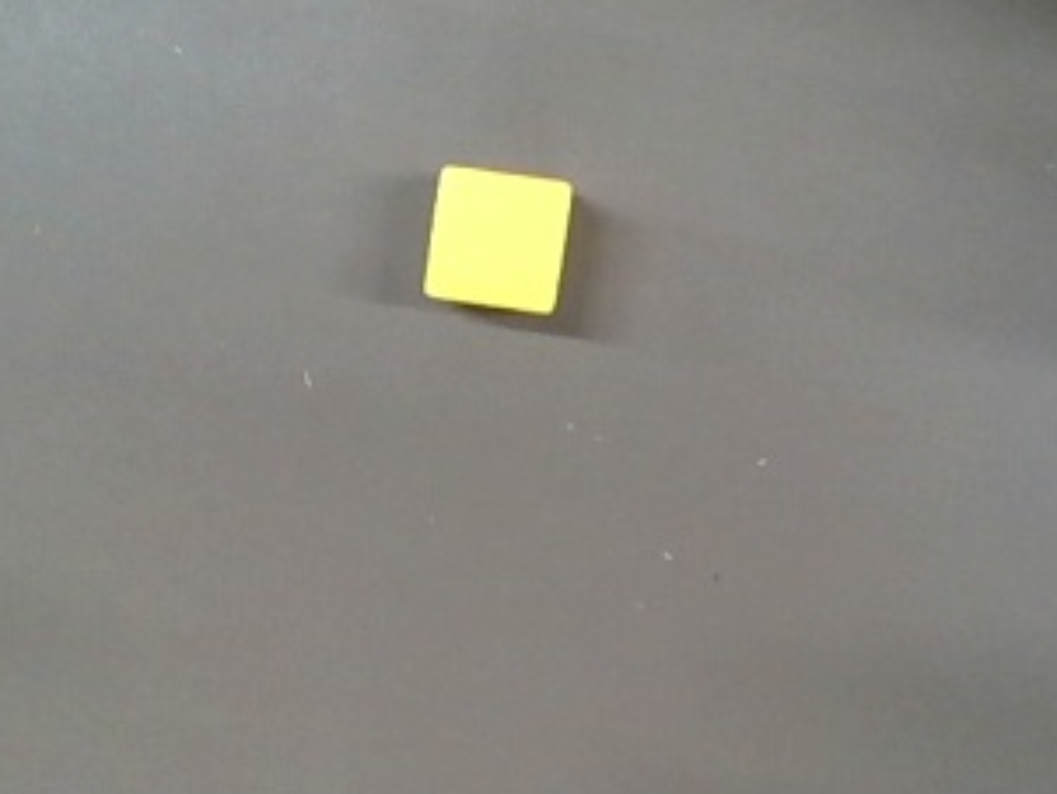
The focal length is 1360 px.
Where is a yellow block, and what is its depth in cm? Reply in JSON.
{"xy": [498, 222], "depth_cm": 51.1}
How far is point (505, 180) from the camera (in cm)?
50.8
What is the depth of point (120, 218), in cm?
56.0
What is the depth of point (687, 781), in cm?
58.1
